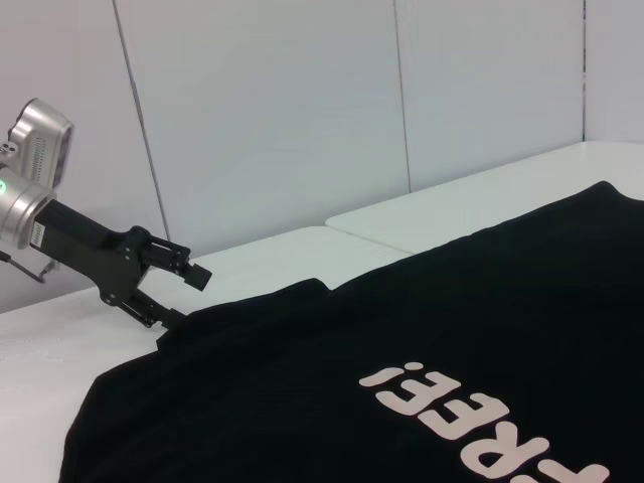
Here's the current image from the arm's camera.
Q: Is the surface at x=327, y=328 nearer the camera than the surface at x=572, y=209 is? (Y/N)
A: Y.
Q: does the surface at x=321, y=58 sit further than 2 m away from the lens
(Y/N)
A: N.
Q: I want to know how far the surface at x=240, y=244 is from the camera. (in m) Round it.
A: 0.84
Q: Where along the depth axis is the surface at x=259, y=375, counting from the camera (m)? Round it.
A: 0.46
